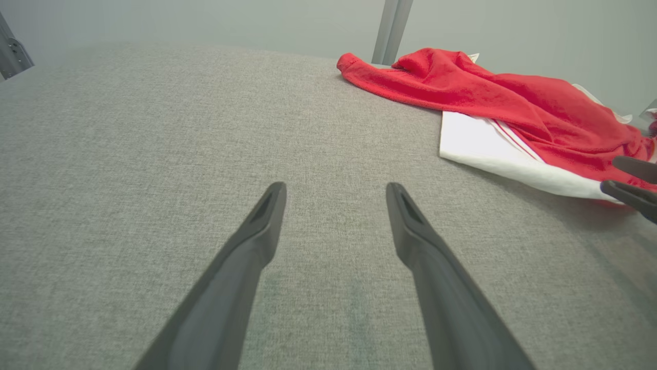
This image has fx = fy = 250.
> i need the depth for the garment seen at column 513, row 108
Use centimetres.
26.1
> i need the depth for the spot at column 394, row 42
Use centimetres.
62.7
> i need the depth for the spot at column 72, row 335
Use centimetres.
10.5
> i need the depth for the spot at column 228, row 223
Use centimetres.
15.1
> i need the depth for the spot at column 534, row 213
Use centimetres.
19.5
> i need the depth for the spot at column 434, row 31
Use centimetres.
61.7
